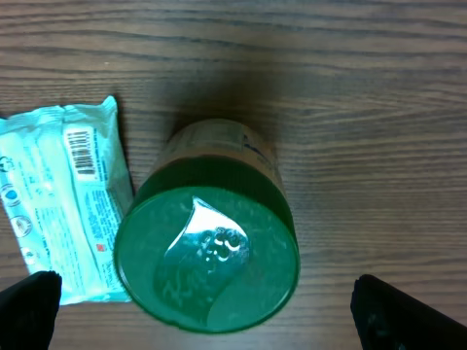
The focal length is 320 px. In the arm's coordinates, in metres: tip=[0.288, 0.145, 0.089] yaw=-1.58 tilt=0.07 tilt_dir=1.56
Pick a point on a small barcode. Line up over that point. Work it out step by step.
Small barcode: at (79, 140)
Spot straight below the gripper: (209, 259)
Error right in the image ~ -0.075 m
Error up in the image ~ 0.016 m
Image right, in the arm's axes = (cos(yaw), sin(yaw)) = (cos(-1.58), sin(-1.58)) = (-0.009, -1.000)
Image up, in the arm's axes = (-sin(yaw), cos(yaw)) = (1.000, -0.009)
Move = error right * image right + error up * image up = -0.075 * (-0.009, -1.000) + 0.016 * (1.000, -0.009) = (0.017, 0.075) m
Target = tip + move = (0.288, 0.145) + (0.017, 0.075) = (0.305, 0.220) m
Length of the move = sqrt(0.017**2 + 0.075**2) = 0.077 m
Already lined up (within 0.02 m)? 0.077 >= 0.02, so no
